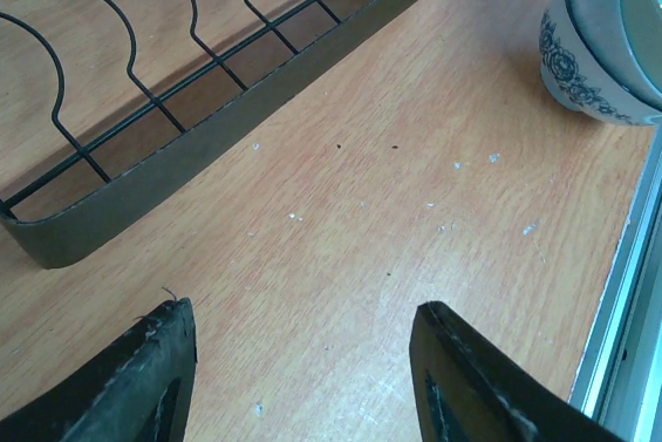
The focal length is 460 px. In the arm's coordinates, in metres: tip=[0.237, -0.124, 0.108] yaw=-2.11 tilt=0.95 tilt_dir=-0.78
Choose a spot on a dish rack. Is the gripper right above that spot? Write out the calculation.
Dish rack: pixel (18, 8)
Spot straight below the gripper: (220, 355)
Gap right in the picture ~ -0.109 m
Gap up in the picture ~ 0.143 m
Picture right, in the arm's axes = (cos(yaw), sin(yaw)) = (cos(-2.11), sin(-2.11)) = (-0.513, -0.858)
Picture up, in the arm's axes = (-sin(yaw), cos(yaw)) = (0.858, -0.513)
Move = gap right * picture right + gap up * picture up = -0.109 * (-0.513, -0.858) + 0.143 * (0.858, -0.513) = (0.179, 0.020) m
New position = tip + move = (0.237, -0.124) + (0.179, 0.020) = (0.416, -0.104) m
Distance to move = sqrt(0.179**2 + 0.020**2) = 0.180 m
Lined up (within 0.02 m)? 0.180 >= 0.02, so no
